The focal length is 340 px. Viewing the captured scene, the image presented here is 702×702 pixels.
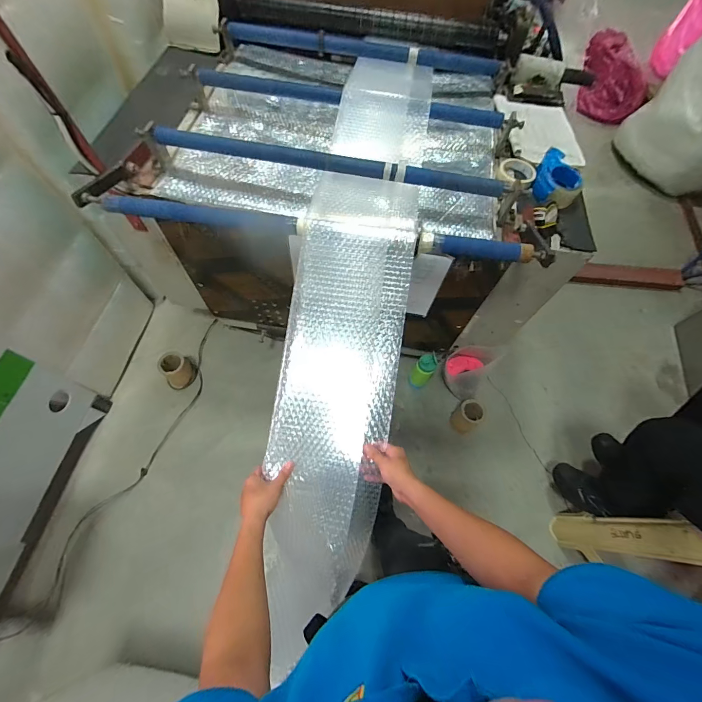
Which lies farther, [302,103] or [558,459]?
[558,459]

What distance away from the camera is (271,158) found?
813mm

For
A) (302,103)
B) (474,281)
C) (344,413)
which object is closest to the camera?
(344,413)

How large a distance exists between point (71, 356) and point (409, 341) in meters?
1.216

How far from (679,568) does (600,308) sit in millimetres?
1062

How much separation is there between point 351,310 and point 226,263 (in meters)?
0.609

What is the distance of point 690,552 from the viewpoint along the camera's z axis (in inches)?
32.56

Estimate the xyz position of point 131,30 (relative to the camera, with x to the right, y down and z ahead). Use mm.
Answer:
(-680, -990, 1042)

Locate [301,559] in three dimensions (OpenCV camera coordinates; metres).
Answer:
(-0.091, 0.378, 0.612)

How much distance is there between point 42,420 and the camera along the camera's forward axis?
3.545ft

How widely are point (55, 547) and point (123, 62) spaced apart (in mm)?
1612

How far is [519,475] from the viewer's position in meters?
1.350

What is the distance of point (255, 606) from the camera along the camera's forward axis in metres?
0.403

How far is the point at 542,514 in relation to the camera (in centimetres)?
129.4

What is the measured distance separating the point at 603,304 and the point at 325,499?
66.74 inches

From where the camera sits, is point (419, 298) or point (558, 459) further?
point (558, 459)

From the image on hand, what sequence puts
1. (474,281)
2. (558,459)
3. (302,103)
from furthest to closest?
(558,459) → (302,103) → (474,281)

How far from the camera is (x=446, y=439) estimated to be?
133.0cm

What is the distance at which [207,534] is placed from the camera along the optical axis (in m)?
1.197

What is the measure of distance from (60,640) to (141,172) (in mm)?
1416

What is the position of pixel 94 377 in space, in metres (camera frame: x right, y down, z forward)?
(-0.952, 0.099, 1.252)

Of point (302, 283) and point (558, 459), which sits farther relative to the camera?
point (558, 459)

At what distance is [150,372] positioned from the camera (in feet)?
4.682
